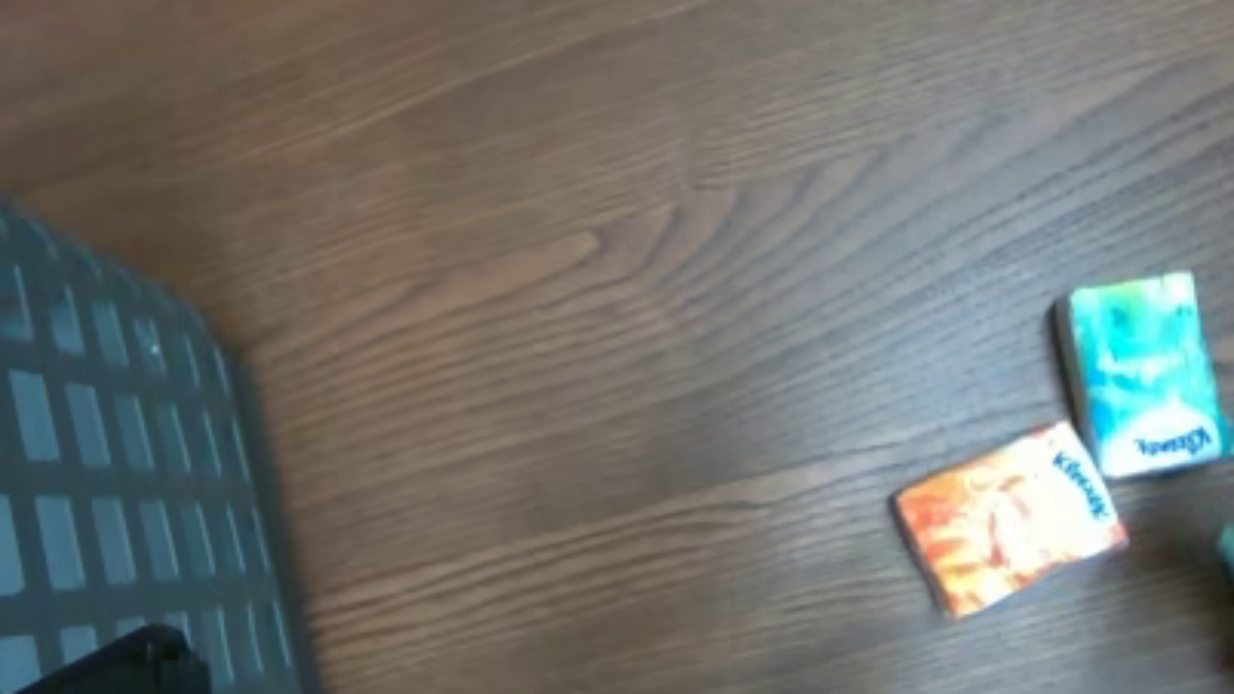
What's the overall length of the teal packet located at (1149,419)?
=> 2.9 inches
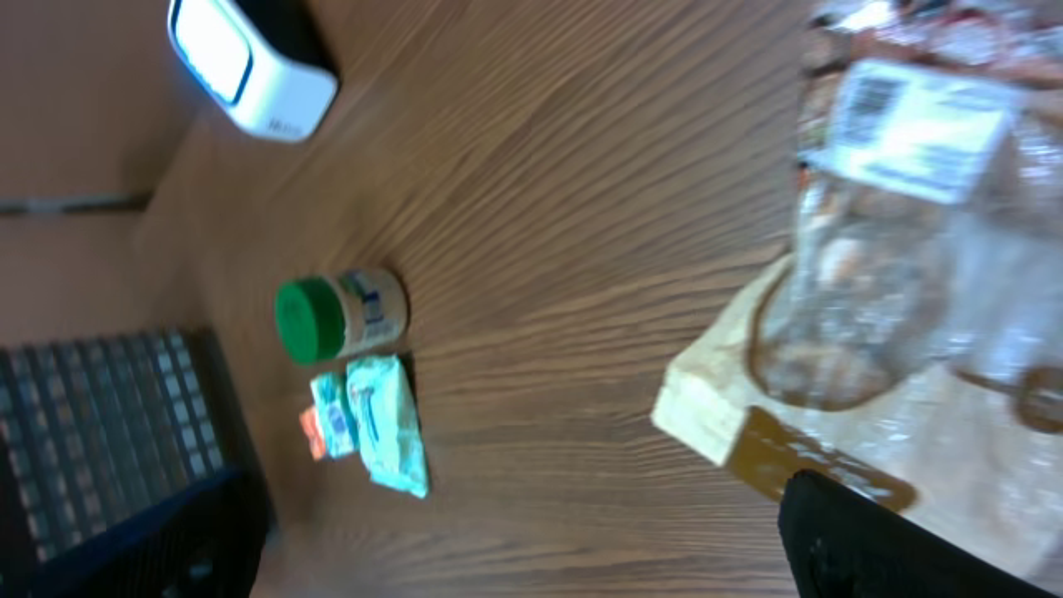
What's the overall length of the bottle located at (341,313)?
=> 4.0 inches
